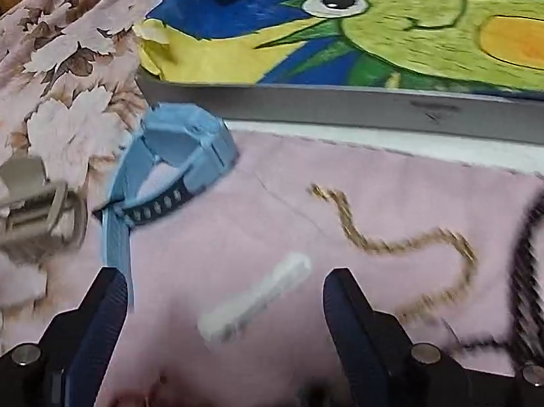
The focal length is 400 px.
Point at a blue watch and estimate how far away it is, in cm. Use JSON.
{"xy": [179, 135], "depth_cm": 20.5}
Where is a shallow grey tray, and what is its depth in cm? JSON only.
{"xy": [501, 118], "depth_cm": 16.3}
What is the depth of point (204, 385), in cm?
14.5
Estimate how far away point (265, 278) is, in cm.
17.1
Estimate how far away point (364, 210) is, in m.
0.18
